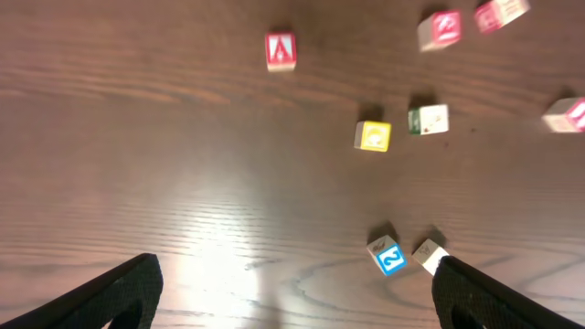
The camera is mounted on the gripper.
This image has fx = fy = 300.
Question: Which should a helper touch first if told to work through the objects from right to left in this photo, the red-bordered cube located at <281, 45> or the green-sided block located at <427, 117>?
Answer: The green-sided block

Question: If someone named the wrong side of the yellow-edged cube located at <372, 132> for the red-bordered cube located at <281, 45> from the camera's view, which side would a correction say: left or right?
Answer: Left

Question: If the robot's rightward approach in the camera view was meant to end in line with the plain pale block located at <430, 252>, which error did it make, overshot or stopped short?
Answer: Stopped short

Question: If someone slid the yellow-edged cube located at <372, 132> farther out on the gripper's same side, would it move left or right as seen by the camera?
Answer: Right

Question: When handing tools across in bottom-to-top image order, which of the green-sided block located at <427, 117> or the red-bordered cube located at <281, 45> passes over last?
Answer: The red-bordered cube

